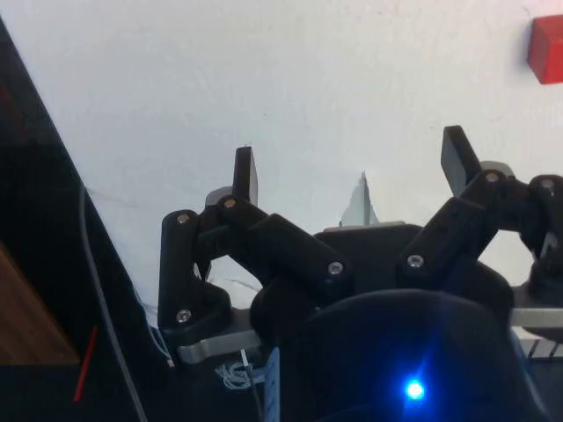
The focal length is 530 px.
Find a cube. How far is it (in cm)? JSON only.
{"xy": [545, 48], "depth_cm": 52.3}
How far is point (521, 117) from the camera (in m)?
0.632
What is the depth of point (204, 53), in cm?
58.1
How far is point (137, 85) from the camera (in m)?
0.614
